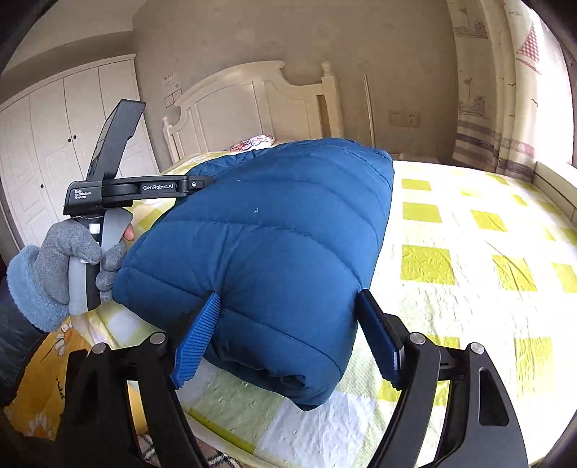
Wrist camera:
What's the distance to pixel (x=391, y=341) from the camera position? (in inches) 2.8 inches
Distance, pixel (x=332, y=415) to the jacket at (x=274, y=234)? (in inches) 4.7 inches
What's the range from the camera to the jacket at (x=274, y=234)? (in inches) 4.9 inches
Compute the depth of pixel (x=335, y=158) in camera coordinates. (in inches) 7.8 inches
